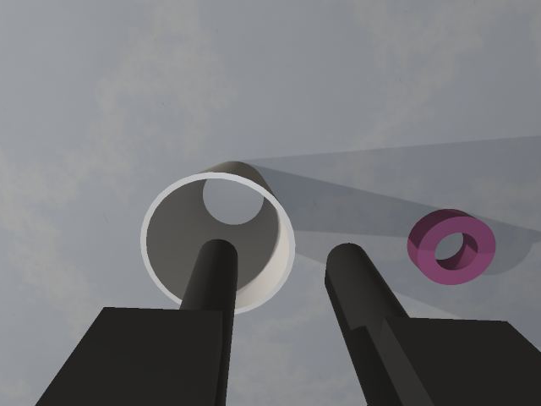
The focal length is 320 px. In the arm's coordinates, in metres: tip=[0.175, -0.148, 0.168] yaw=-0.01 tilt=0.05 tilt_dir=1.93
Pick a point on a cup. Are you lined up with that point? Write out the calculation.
Cup: pixel (224, 219)
Where the gripper would land: (273, 203)
Error right in the picture ≈ -0.035 m
Error up in the picture ≈ -0.040 m
Picture right, in the arm's axes = (cos(yaw), sin(yaw)) = (cos(-0.01), sin(-0.01)) = (1.000, -0.010)
Picture up, in the arm's axes = (-sin(yaw), cos(yaw)) = (0.010, 1.000)
Move = error right × picture right + error up × picture up = -0.035 × (1.000, -0.010) + (-0.040) × (0.010, 1.000) = (-0.035, -0.040) m
New position = tip + move = (0.175, -0.148) + (-0.035, -0.040) = (0.140, -0.188) m
Length of the move = √((-0.035)² + (-0.040)²) = 0.053 m
Lined up (within 0.02 m)? 0.053 ≥ 0.02, so no
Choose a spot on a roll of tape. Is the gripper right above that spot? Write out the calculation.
Roll of tape: pixel (467, 256)
Where the gripper would land: (273, 203)
Error right in the picture ≈ 0.162 m
Error up in the picture ≈ -0.062 m
Picture right, in the arm's axes = (cos(yaw), sin(yaw)) = (cos(-0.01), sin(-0.01)) = (1.000, -0.010)
Picture up, in the arm's axes = (-sin(yaw), cos(yaw)) = (0.010, 1.000)
Move = error right × picture right + error up × picture up = 0.162 × (1.000, -0.010) + (-0.062) × (0.010, 1.000) = (0.161, -0.064) m
New position = tip + move = (0.175, -0.148) + (0.161, -0.064) = (0.336, -0.212) m
Length of the move = √(0.161² + (-0.064)²) = 0.173 m
Lined up (within 0.02 m)? 0.173 ≥ 0.02, so no
